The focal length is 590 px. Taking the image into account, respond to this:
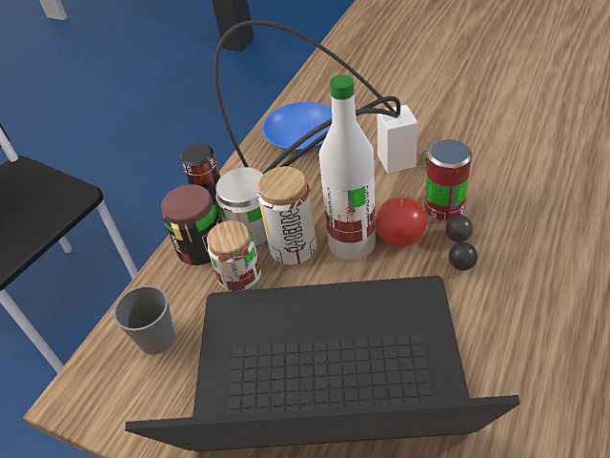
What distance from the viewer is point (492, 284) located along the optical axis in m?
0.87

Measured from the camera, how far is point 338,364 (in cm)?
78.9

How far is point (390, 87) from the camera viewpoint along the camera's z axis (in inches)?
48.63

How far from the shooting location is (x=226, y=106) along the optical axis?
2.84m

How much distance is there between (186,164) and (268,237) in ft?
0.56

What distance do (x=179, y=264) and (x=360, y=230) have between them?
301mm

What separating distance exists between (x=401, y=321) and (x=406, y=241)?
0.432ft

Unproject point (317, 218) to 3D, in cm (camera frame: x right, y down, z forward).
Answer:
(2.2, -1.7, 99.5)

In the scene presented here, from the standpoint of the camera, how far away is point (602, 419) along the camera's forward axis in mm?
716

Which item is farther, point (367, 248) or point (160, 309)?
point (367, 248)

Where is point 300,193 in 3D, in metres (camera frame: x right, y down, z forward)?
(-0.006, -0.051, 0.833)

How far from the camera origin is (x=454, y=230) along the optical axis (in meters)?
0.90

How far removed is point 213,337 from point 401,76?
2.358ft

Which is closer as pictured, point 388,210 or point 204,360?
point 204,360

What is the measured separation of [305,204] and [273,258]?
5.35 inches

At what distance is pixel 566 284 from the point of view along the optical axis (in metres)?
0.85

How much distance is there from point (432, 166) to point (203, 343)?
427 mm

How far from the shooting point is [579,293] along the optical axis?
84.2cm

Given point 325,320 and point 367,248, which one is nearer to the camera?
point 325,320

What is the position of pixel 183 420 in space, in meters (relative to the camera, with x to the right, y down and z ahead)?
(-0.110, 0.173, 0.536)

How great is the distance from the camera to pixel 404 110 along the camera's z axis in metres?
1.01
